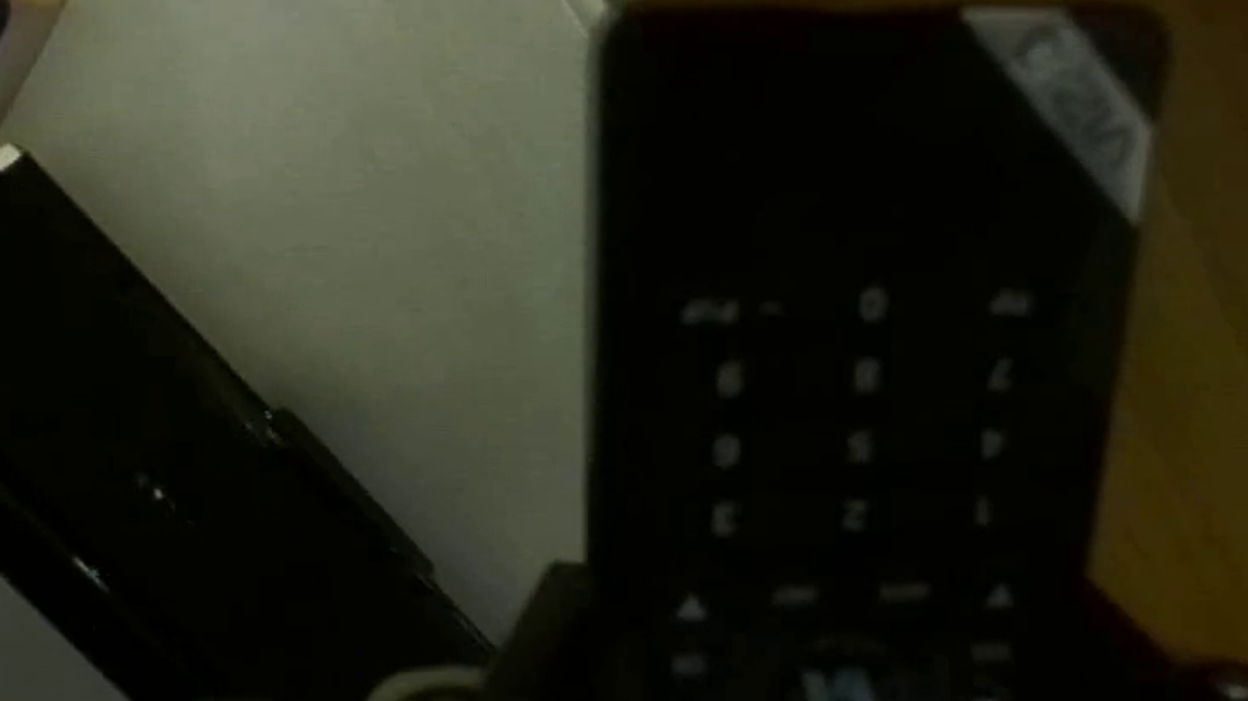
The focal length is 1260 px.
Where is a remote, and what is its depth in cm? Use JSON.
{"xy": [877, 165], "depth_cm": 12.9}
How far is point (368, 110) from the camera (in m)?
0.324
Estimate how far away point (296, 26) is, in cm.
32.0
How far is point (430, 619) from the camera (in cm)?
35.1
